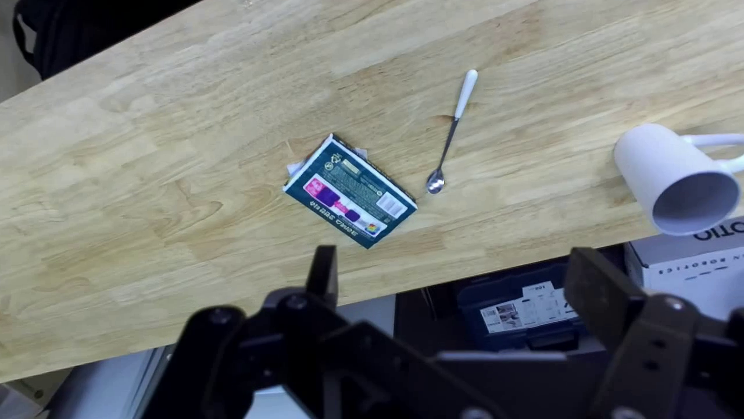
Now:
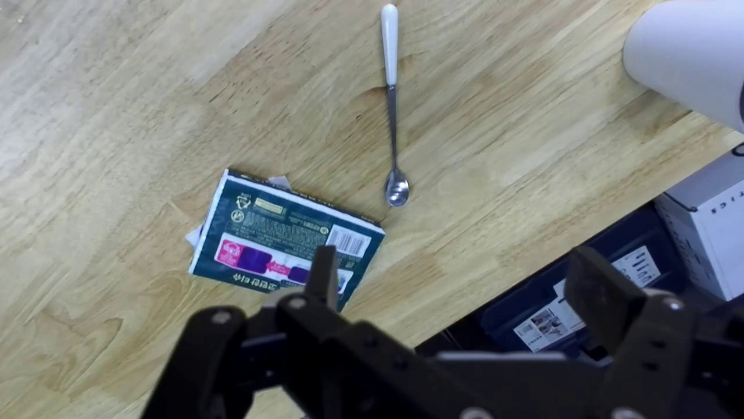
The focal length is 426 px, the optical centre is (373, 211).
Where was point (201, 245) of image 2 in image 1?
[298, 176]
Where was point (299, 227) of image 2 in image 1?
[364, 186]
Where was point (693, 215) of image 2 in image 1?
[644, 270]
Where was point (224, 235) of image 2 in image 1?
[316, 175]
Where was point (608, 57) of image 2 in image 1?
[605, 145]
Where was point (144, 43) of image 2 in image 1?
[313, 42]
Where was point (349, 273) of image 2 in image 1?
[384, 226]
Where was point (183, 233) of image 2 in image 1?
[286, 163]
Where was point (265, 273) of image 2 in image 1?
[331, 207]
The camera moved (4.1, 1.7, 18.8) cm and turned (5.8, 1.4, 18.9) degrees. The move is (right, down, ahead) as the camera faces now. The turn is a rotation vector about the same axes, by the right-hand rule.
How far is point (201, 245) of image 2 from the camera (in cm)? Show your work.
In image 1: (298, 176)
Lens distortion: small
Corrected for the turn = (298, 176) rotated by (-5.8, -1.4, -18.9) degrees = (287, 246)
Parallax in x = 287 - 201 = 86 px
Pixels from centre = 287 - 373 = -86 px
Depth = (focal length × move right - pixels from centre × move ahead) / parallax = (426 × 4.1 - (-86) × 18.8) / 86 = (1746.6 - (-1616.8)) / 86 = 3363.4 / 86 = 39.1 cm
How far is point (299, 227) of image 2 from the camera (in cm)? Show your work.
In image 1: (364, 186)
Lens distortion: small
Corrected for the turn = (364, 186) rotated by (-5.8, -1.4, -18.9) degrees = (353, 234)
Parallax in x = 353 - 299 = 54 px
Pixels from centre = 353 - 373 = -20 px
Depth = (focal length × move right - pixels from centre × move ahead) / parallax = (426 × 4.1 - (-20) × 18.8) / 54 = (1746.6 - (-376)) / 54 = 2122.6 / 54 = 39.3 cm
